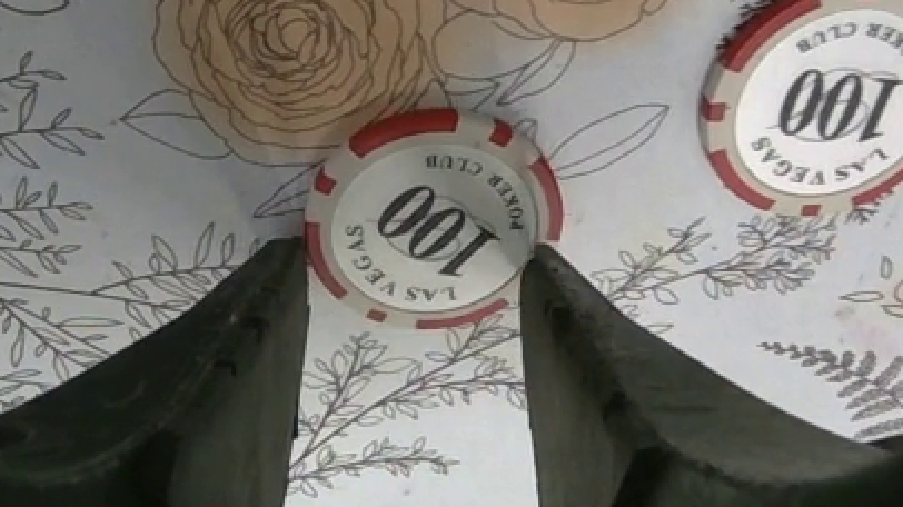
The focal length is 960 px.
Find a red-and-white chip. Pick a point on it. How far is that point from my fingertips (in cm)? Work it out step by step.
Where the fingertips would meet: at (408, 259), depth ≈ 14.9 cm
Red-and-white chip: at (434, 205), depth ≈ 14.7 cm
Ahead = object depth - fingertip depth = 14.7 - 14.9 = -0.2 cm
Right of the fingertips ≈ 0.4 cm
Down from the fingertips ≈ -0.9 cm
Distance = √(ahead² + right² + down²) = √((-0.2)² + 0.4² + (-0.9)²) = 1.0 cm
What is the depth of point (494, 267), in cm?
15.4
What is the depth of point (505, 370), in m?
0.169
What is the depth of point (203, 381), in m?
0.089
